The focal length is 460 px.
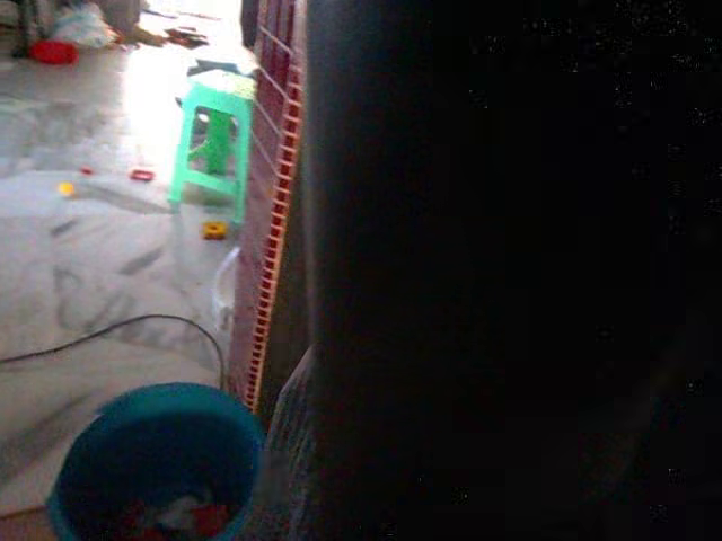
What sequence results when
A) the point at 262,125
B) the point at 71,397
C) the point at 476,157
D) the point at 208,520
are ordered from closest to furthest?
1. the point at 476,157
2. the point at 262,125
3. the point at 208,520
4. the point at 71,397

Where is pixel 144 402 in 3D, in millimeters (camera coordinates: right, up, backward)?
(-320, -200, -679)

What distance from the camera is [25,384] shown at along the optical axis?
90.4 centimetres

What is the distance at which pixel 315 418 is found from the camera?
0.067 meters

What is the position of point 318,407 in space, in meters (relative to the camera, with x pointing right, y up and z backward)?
(-0.006, -0.020, -0.066)

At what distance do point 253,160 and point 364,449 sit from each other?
0.636m

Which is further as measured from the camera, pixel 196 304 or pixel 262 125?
pixel 196 304

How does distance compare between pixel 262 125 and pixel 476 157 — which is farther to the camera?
pixel 262 125

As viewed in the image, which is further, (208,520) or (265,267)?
(208,520)

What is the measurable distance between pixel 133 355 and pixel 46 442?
22.7 cm

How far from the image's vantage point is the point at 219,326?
108.8cm

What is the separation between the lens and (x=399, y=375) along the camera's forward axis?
0.061m

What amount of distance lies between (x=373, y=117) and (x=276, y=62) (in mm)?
536

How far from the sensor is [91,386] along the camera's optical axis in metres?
0.930

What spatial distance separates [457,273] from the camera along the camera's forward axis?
0.057 m

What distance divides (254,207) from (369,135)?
25.32 inches

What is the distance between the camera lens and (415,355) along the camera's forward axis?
60mm

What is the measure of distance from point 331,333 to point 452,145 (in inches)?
1.11

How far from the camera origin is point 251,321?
0.752 m

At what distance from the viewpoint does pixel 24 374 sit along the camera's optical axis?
3.014 ft

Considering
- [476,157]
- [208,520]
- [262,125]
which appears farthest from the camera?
[208,520]

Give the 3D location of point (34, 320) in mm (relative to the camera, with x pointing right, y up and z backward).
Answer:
(-734, -119, -1030)

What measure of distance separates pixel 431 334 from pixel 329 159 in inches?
1.00
